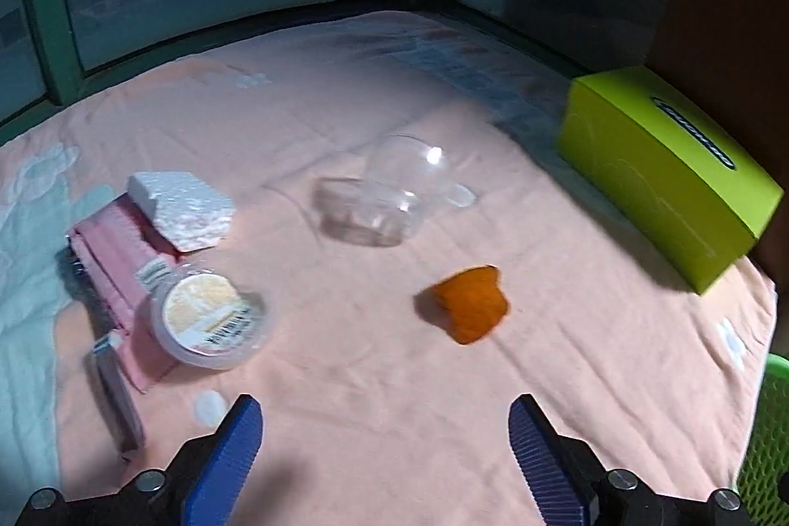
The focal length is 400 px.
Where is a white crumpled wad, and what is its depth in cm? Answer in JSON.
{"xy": [184, 208], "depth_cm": 21.2}
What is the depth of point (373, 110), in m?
0.36
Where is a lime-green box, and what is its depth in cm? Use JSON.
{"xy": [672, 172], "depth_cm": 25.1}
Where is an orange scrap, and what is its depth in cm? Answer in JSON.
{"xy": [472, 306], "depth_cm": 22.7}
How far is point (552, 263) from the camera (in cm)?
27.4
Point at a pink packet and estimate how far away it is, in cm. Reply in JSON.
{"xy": [122, 270], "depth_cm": 20.4}
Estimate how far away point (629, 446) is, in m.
0.20
